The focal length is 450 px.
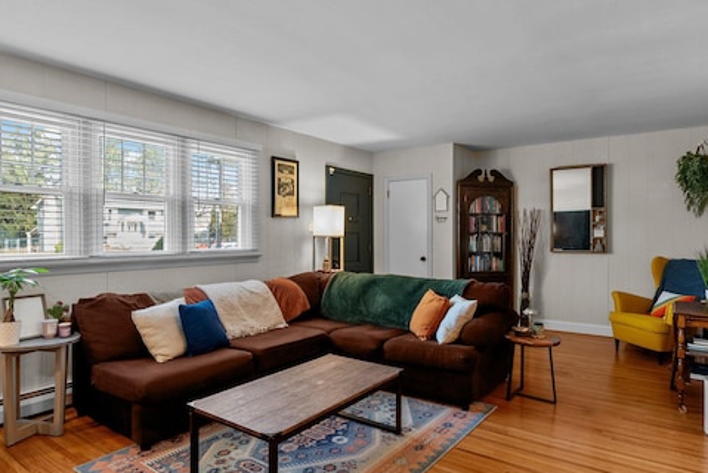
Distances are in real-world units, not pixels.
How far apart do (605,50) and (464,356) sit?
2.24 meters

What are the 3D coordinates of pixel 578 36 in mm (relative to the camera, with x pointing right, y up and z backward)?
(1352, 1197, -2681)

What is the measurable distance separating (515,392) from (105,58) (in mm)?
3841

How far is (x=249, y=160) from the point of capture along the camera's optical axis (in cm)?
470

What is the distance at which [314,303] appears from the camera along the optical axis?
180 inches

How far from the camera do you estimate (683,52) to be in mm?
2899

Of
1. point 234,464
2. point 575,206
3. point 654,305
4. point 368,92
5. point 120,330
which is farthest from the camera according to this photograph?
point 575,206

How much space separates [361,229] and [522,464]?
13.7ft

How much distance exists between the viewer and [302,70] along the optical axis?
10.8 feet

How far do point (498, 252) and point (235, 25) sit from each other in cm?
445

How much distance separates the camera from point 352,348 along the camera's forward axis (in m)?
3.66

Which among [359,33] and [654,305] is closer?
[359,33]

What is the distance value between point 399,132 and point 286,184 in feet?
4.72

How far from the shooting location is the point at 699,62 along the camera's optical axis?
10.1 feet

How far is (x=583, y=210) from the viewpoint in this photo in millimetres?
5478

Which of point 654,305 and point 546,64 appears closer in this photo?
point 546,64

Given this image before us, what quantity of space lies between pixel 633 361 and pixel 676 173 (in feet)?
7.26

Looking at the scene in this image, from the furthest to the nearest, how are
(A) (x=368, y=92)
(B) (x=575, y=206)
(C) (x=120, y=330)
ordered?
(B) (x=575, y=206) > (A) (x=368, y=92) > (C) (x=120, y=330)

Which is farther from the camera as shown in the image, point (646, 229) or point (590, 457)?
point (646, 229)

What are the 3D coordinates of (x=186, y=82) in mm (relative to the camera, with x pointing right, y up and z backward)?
(-1292, 1194, -3582)

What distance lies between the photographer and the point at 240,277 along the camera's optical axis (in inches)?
178

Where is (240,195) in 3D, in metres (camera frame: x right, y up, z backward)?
(-1.16, 0.41, -4.63)

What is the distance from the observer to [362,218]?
6.27m
